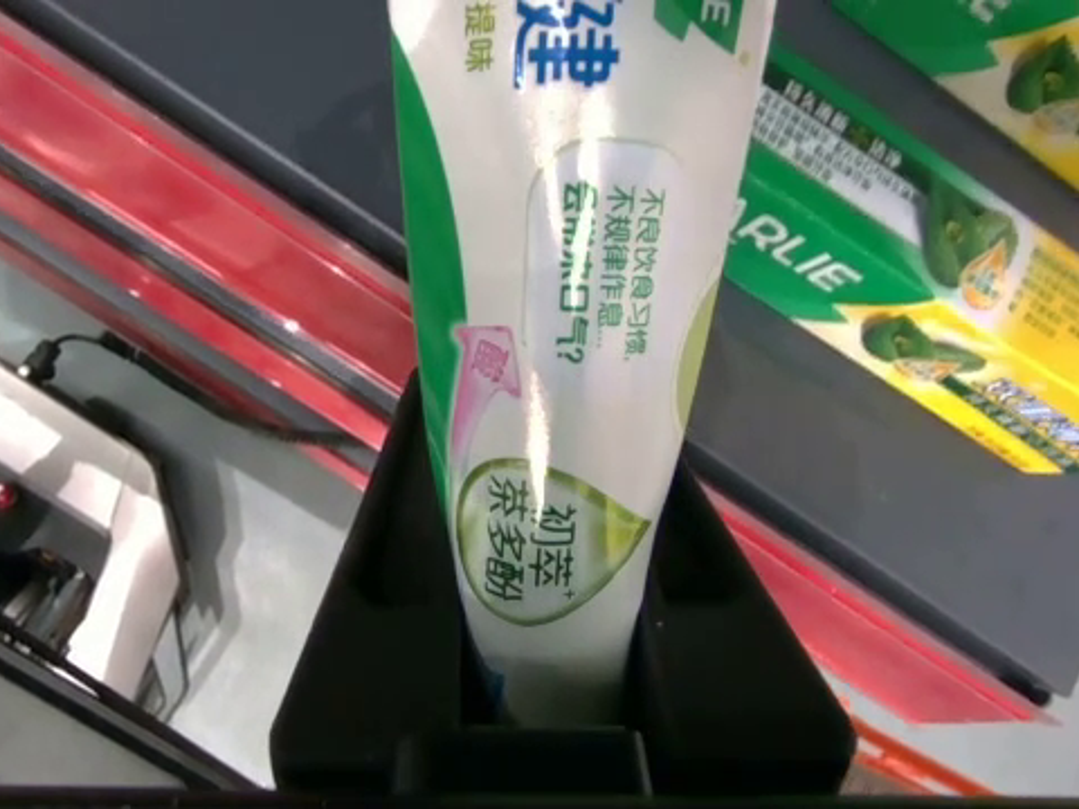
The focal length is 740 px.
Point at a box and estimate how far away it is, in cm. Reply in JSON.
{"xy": [884, 250], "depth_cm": 17.8}
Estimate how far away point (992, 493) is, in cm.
24.2
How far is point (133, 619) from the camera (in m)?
0.828
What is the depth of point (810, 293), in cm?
20.6
